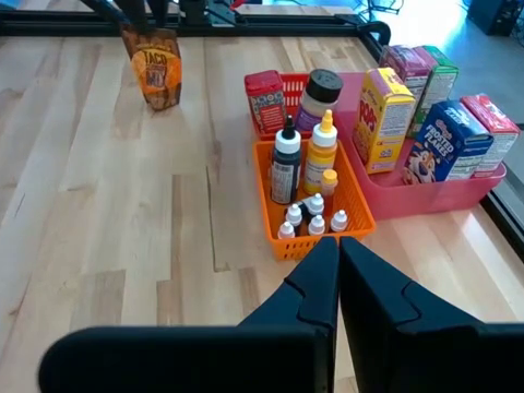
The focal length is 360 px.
(1) The jar at (324, 86) — how long is it? (in m) A rough figure will do. Number only.
Solution: 0.08
(2) Teleop here, how wide is the jar at (324, 86) so I can set the jaws? (in m) A rough figure will do. Number only.
Solution: 0.04
(3) So how far away from us is the red carton at (493, 119) in this picture? (in m) A rough figure will do. Number only.
Solution: 0.40
(4) What's the distance to the pink tray at (396, 200) from the camera position? (in m) A rough figure will do. Number only.
Solution: 0.42
